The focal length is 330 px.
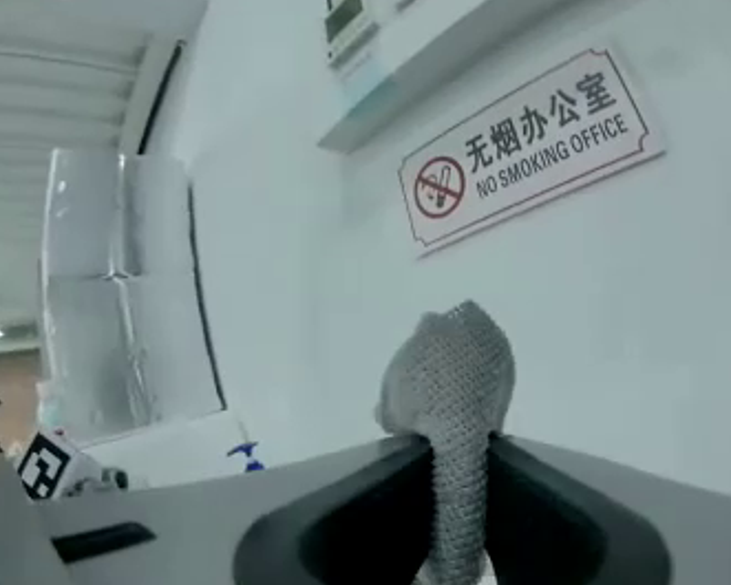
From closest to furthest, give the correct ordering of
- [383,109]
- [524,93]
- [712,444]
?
[712,444], [524,93], [383,109]

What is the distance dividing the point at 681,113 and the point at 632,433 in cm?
26.4

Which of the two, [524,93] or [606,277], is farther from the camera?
[524,93]

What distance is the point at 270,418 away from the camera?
0.652 metres

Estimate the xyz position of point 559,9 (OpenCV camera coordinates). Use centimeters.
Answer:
(16.6, -27.1, 21.1)

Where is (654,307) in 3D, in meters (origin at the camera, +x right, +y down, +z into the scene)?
(0.213, 0.017, 0.187)

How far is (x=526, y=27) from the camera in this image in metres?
0.240

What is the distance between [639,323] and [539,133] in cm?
18.6

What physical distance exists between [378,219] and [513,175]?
7.03 inches

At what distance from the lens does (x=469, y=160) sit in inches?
11.89

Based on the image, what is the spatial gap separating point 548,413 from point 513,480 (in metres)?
0.224

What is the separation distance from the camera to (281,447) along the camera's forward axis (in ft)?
2.074

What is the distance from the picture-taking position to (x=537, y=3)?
21.3 centimetres

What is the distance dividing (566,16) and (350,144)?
298 mm

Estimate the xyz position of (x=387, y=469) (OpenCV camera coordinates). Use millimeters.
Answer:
(4, 48, 86)

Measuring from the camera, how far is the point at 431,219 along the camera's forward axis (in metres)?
0.342

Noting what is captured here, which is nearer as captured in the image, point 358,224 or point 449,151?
point 449,151

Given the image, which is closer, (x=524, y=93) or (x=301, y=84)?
(x=524, y=93)

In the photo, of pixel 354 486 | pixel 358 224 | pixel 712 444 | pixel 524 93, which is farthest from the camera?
pixel 358 224

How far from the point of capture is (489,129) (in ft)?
0.927

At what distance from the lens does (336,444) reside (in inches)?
19.58

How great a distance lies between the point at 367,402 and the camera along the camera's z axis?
438 millimetres

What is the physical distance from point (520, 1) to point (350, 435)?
1.834 ft
